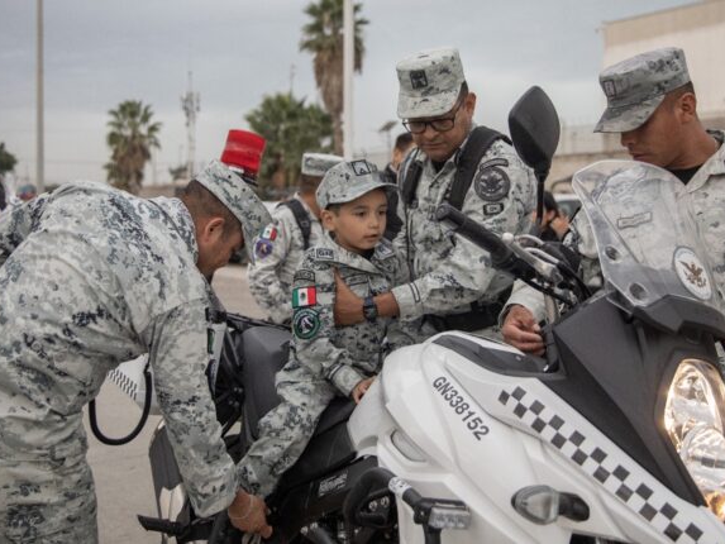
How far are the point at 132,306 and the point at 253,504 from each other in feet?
2.43

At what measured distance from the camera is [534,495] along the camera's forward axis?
4.80ft

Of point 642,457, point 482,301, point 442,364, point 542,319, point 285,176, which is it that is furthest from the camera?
point 285,176

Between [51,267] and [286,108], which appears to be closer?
[51,267]

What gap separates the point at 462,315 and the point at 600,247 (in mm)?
1172

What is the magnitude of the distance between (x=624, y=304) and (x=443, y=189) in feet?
4.71

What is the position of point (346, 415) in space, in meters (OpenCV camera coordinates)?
(-0.05, 0.46, 2.47)

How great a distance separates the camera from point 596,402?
1.54 m

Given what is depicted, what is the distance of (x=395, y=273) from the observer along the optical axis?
117 inches

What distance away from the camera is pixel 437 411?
5.87ft

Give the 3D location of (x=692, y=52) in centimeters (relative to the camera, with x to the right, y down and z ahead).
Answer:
(1186, -788, 2753)

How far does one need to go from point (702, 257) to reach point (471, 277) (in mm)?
887

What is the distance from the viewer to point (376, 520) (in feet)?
6.20

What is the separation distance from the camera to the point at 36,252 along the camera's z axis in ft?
6.71

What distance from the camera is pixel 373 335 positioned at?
2.82 m

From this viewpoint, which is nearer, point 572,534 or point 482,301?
point 572,534

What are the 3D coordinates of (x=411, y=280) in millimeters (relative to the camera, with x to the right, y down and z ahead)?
(199, 33, 3095)

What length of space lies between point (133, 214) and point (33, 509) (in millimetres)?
854

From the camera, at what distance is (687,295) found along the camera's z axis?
160 cm

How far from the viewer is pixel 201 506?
83.6 inches

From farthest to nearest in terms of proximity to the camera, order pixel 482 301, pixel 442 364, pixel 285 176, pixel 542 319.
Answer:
pixel 285 176 → pixel 482 301 → pixel 542 319 → pixel 442 364

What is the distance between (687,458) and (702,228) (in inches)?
45.9

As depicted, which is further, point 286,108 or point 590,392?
point 286,108
